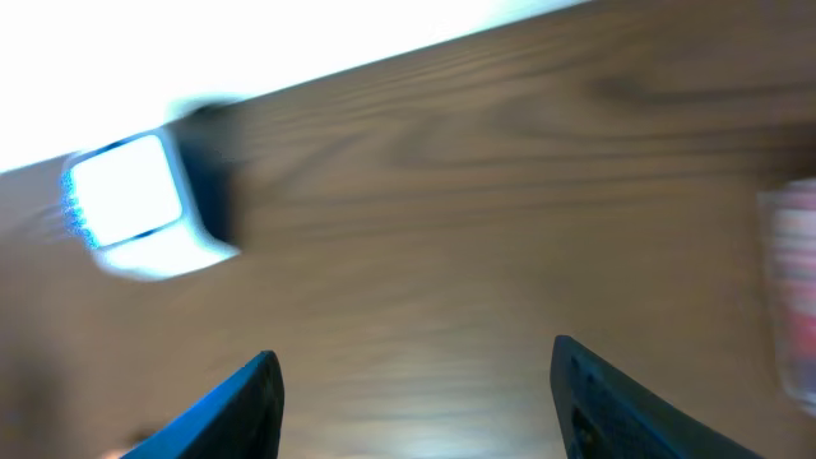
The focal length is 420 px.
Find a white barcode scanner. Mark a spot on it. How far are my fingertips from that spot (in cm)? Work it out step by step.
Where the fingertips would meet: at (403, 379), depth ≈ 9.5 cm
White barcode scanner: at (145, 205), depth ≈ 34.0 cm
Forward = object depth - fingertip depth = 34.0 - 9.5 = 24.5 cm
Right of the fingertips ≈ -21.4 cm
Down from the fingertips ≈ -5.3 cm
Distance = √(forward² + right² + down²) = √(24.5² + (-21.4)² + (-5.3)²) = 33.0 cm
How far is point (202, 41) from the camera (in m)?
0.294
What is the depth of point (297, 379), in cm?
34.4
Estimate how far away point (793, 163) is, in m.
0.259
